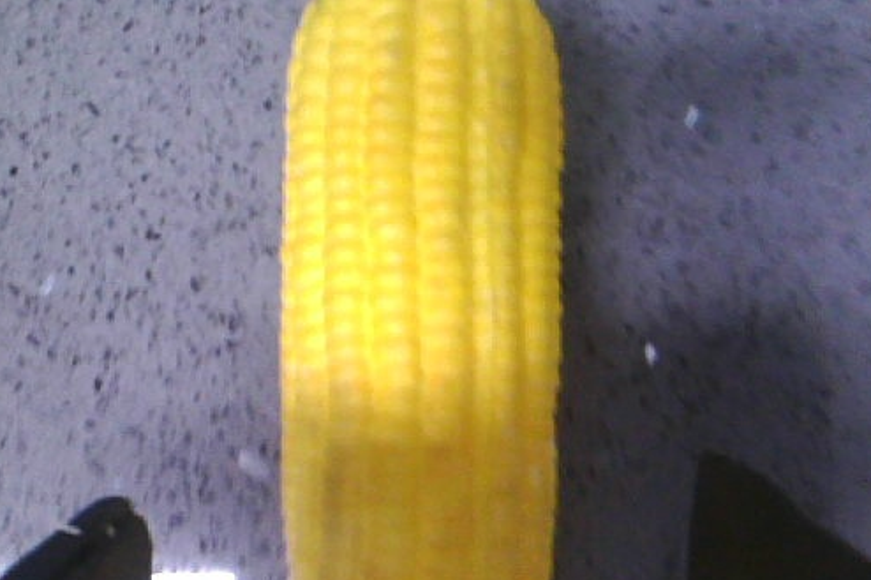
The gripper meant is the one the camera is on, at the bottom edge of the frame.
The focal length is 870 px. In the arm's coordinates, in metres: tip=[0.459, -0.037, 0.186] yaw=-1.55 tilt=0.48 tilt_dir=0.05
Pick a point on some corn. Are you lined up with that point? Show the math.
Corn: at (422, 300)
Spot straight below the gripper: (434, 535)
Gap right in the image ≈ -0.001 m
Gap up in the image ≈ 0.037 m
Image right, in the arm's axes = (cos(yaw), sin(yaw)) = (cos(-1.55), sin(-1.55)) = (0.021, -1.000)
Image up, in the arm's axes = (-sin(yaw), cos(yaw)) = (1.000, 0.021)
Move = gap right * image right + gap up * image up = -0.001 * (0.021, -1.000) + 0.037 * (1.000, 0.021) = (0.037, 0.002) m
Goal = tip + move = (0.459, -0.037) + (0.037, 0.002) = (0.496, -0.035) m
Distance to move = sqrt(0.037^2 + 0.002^2) = 0.037 m
Lined up (within 0.02 m)? 0.037 >= 0.02, so no
